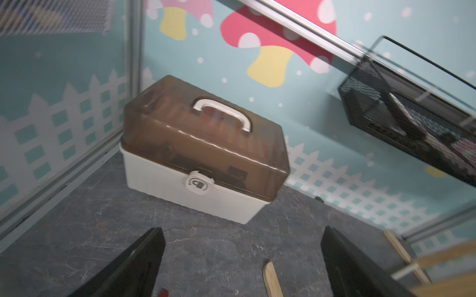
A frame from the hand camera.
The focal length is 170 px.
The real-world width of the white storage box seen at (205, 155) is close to 0.298 m.
